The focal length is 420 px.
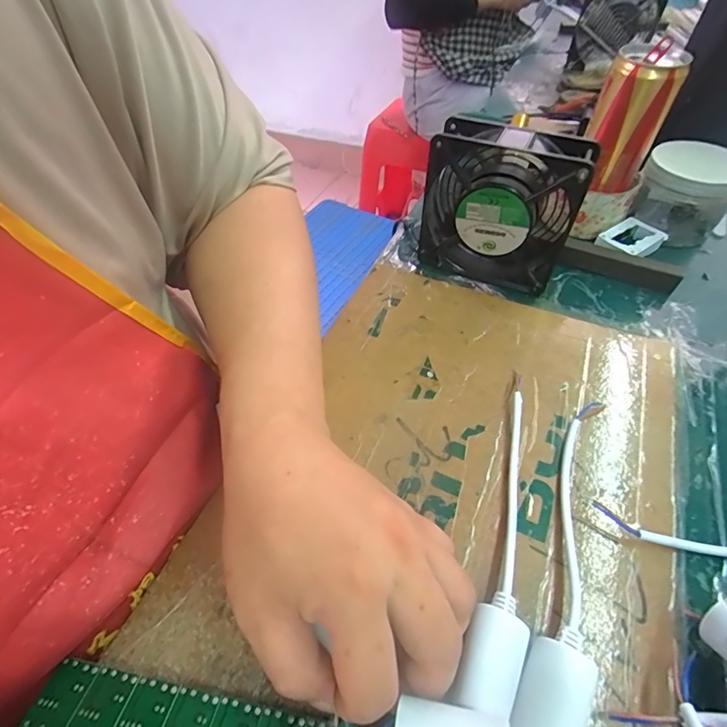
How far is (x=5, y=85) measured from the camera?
152 millimetres

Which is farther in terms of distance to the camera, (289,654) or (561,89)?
(561,89)

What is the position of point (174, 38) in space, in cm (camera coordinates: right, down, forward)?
(-9.8, -16.8, 21.7)

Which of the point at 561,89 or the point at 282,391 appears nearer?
the point at 282,391

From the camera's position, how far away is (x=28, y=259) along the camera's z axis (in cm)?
16.7

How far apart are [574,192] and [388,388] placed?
19.3 centimetres

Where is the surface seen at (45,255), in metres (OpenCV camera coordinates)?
(-0.130, -0.044, 0.171)

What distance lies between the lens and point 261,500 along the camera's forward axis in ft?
0.58

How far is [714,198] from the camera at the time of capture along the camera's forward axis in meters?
0.37

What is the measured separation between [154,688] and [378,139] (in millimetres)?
1426

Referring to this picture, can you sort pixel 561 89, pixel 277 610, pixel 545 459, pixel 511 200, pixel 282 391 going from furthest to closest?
1. pixel 561 89
2. pixel 511 200
3. pixel 545 459
4. pixel 282 391
5. pixel 277 610

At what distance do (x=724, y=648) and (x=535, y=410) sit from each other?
0.15 m

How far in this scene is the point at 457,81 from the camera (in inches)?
41.69

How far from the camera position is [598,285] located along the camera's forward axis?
383mm

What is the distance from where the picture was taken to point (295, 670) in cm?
17.2

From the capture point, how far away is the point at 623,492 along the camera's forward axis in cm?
25.7

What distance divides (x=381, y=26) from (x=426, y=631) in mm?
1958

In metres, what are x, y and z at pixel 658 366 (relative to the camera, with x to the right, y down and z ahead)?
(0.224, 0.002, 0.318)

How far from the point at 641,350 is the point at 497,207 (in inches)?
6.21

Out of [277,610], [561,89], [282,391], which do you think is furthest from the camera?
[561,89]

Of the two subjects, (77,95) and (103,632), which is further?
(103,632)

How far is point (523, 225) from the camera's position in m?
0.33

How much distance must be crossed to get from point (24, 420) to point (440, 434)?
225mm
